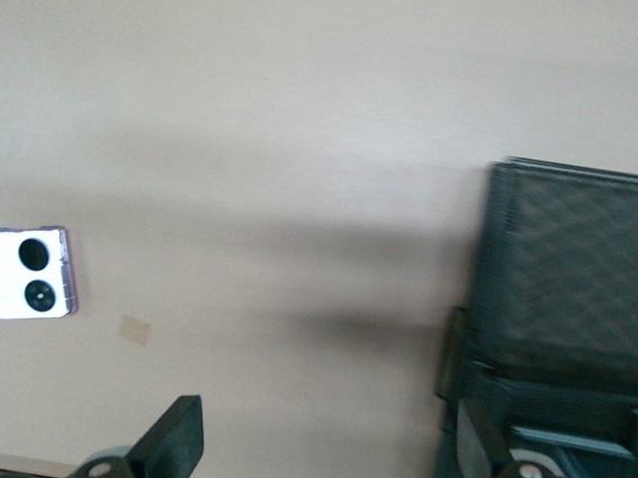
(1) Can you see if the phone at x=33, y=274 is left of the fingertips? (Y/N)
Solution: Y
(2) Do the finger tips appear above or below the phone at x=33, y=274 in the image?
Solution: below
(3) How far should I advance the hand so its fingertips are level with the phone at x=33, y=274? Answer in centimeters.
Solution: 25.6 centimeters
